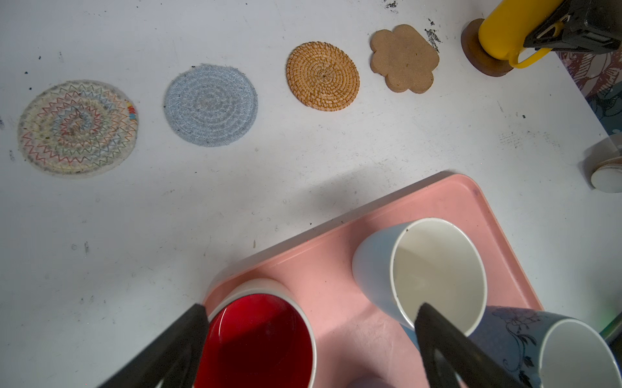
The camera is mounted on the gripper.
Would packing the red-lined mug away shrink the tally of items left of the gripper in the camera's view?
yes

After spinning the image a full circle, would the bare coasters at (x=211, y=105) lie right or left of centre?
left

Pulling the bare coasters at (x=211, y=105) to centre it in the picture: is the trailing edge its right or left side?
left

